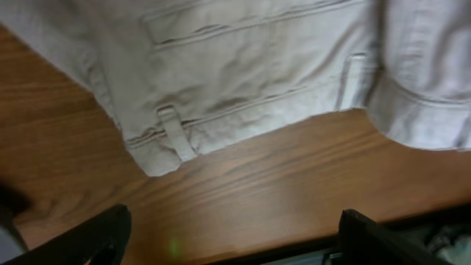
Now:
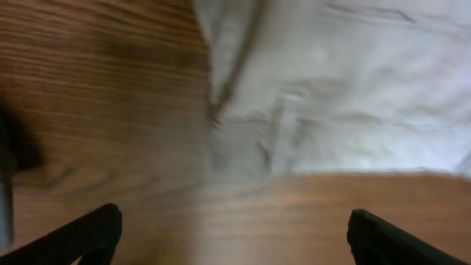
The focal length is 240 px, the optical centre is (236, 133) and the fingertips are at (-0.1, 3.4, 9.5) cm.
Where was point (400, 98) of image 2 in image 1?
[253, 80]
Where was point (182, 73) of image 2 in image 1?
[92, 113]
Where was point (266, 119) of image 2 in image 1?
[159, 130]
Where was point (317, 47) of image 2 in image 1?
[162, 71]
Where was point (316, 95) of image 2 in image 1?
[184, 102]
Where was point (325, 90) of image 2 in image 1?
[189, 96]
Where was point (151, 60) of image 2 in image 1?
[64, 114]
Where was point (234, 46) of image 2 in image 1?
[107, 92]
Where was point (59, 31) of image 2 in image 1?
out of view
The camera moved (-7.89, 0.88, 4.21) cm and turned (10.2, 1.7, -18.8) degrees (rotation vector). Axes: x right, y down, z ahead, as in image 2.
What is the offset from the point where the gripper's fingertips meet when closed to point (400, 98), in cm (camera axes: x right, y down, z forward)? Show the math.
Match in image 1: (253, 80)
Lens distortion: small
Corrected for the turn = (253, 80) rotated by (-10.2, -1.7, 18.8) degrees = (255, 130)
Disparity in x = 255 − 400 = -145 px
Pixels from centre = 255 − 236 = 19 px
Depth = (focal length × move right − pixels from centre × move ahead) ÷ disparity = (240 × (-7.89) − 19 × 4.21) ÷ (-145) = (-1893.6 − 79.99) ÷ (-145) = -1973.59 ÷ (-145) = 13.6 cm
Right of the camera = (x − centre x) × depth ÷ focal length = (400 − 236) × 13.6 ÷ 240 = 9.3 cm
Down from the camera = (y − centre y) × depth ÷ focal length = (98 − 133) × 13.6 ÷ 240 = -2.0 cm
Offset = (right, down, depth) − fingertips = (9.3, -2.0, 13.6) − (-0.1, 3.4, 9.5) = (9.4, -5.4, 4.1) cm
Between the fingers? no
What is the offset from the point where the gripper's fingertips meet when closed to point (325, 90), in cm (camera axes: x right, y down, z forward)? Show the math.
Match in image 1: (189, 96)
Lens distortion: small
Corrected for the turn = (189, 96) rotated by (-10.2, -1.7, 18.8) degrees = (190, 124)
Disparity in x = 190 − 325 = -135 px
Pixels from centre = 190 − 236 = -46 px
Depth = (focal length × move right − pixels from centre × move ahead) ÷ disparity = (240 × (-7.89) − (-46) × 4.21) ÷ (-135) = (-1893.6 − (-193.66)) ÷ (-135) = -1699.94 ÷ (-135) = 12.6 cm
Right of the camera = (x − centre x) × depth ÷ focal length = (325 − 236) × 12.6 ÷ 240 = 4.7 cm
Down from the camera = (y − centre y) × depth ÷ focal length = (90 − 133) × 12.6 ÷ 240 = -2.3 cm
Offset = (right, down, depth) − fingertips = (4.7, -2.3, 12.6) − (-0.1, 3.4, 9.5) = (4.8, -5.7, 3.1) cm
Between the fingers? no
